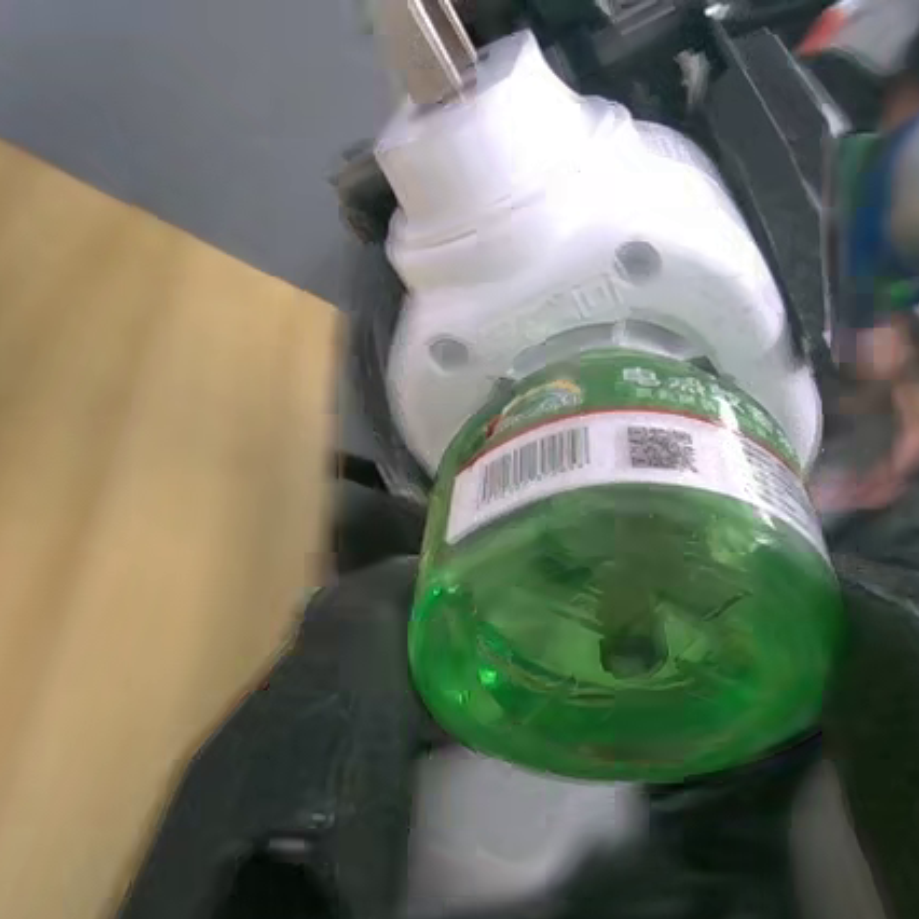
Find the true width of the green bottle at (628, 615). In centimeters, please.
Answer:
4 cm
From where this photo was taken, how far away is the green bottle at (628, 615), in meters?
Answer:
0.08 m
